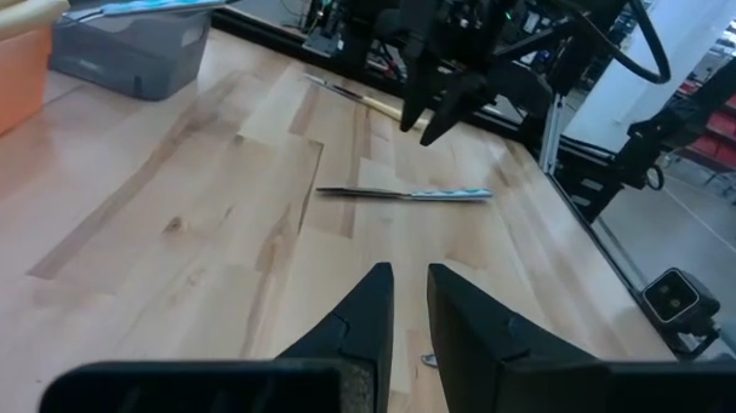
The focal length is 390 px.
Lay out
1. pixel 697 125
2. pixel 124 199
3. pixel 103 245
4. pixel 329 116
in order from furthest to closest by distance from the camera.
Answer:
pixel 697 125, pixel 329 116, pixel 124 199, pixel 103 245

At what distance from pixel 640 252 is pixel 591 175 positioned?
268.6 cm

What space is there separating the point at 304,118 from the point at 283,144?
3.46 inches

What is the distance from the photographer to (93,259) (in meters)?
0.23

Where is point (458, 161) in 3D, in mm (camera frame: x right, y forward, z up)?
(131, 564, 64)

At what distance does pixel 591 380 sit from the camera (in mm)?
39

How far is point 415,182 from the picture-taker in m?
0.46

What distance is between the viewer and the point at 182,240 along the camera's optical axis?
0.873 ft

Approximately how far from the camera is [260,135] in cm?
42.0

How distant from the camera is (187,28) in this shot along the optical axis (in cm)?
40.4

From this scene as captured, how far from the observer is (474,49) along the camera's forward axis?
1.135 feet

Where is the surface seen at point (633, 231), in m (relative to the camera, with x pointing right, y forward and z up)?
(2.211, 3.196, -0.212)

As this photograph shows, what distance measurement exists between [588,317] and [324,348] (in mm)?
376

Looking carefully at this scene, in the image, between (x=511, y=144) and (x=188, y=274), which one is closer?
(x=188, y=274)

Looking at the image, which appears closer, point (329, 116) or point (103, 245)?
point (103, 245)

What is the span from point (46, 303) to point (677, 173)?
6129 millimetres

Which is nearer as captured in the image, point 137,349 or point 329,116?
point 137,349

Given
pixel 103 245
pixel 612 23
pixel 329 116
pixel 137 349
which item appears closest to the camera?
pixel 137 349

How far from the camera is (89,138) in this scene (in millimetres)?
316

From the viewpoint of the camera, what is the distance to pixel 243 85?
1.667ft

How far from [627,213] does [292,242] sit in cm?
401.9

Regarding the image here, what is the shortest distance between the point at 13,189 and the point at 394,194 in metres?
0.30

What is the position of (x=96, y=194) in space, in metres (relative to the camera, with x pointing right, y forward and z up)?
(-0.187, 0.272, 0.008)
